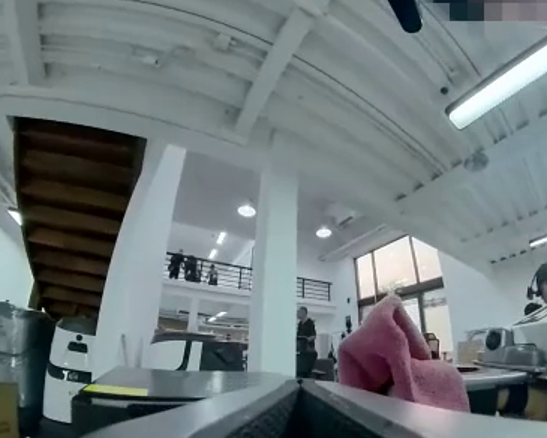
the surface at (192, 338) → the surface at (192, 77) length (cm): 183.6
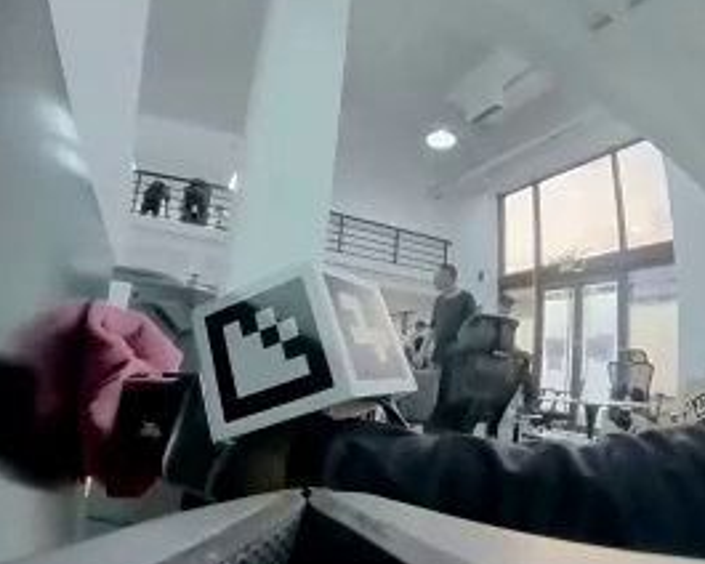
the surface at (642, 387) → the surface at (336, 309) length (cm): 478.8
